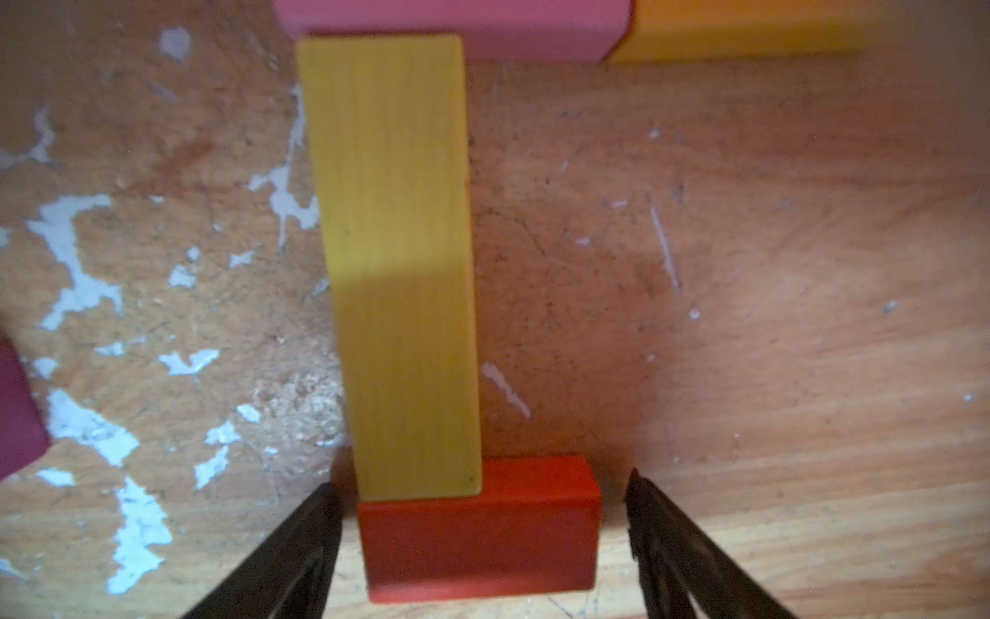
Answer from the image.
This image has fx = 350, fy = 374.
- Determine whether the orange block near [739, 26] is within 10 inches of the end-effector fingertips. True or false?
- true
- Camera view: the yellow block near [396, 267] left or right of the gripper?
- My answer: left.
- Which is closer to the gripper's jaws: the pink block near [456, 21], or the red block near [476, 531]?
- The red block is nearest.
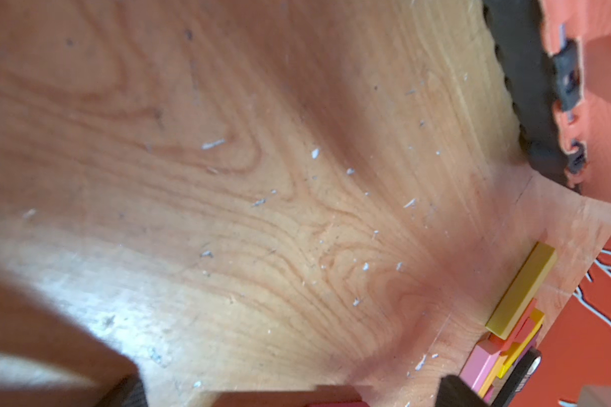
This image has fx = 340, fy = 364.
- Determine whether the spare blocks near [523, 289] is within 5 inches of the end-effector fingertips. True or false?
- false
